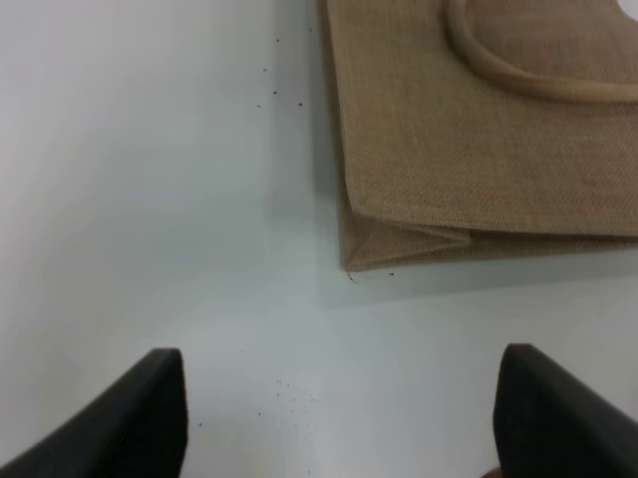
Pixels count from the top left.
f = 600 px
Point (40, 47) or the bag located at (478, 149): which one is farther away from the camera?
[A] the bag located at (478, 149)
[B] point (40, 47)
B
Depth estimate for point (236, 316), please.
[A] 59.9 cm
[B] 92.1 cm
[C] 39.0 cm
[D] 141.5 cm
C
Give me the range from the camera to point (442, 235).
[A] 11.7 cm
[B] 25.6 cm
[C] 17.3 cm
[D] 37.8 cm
D
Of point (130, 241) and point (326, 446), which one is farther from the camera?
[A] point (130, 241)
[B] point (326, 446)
A
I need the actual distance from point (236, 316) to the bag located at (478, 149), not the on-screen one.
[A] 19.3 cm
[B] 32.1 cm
A
